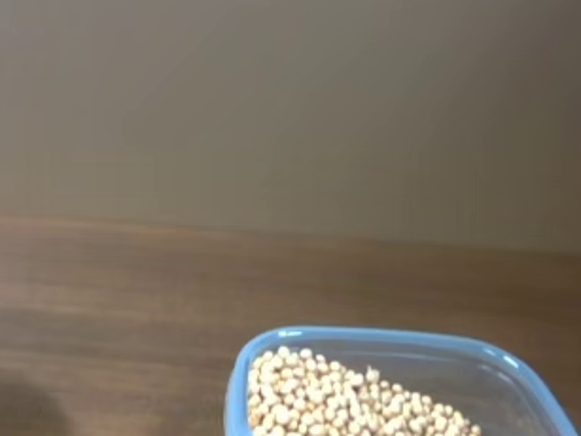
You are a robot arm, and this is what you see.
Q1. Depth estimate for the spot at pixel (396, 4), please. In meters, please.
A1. Looks like 0.560 meters.

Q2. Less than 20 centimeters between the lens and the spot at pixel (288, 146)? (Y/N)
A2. N.

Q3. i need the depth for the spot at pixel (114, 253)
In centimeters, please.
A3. The spot at pixel (114, 253) sits about 56.1 centimeters away.

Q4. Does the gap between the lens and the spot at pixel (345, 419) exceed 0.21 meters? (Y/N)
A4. Y.

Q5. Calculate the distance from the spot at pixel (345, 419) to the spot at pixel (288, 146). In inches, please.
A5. Close to 13.8 inches.

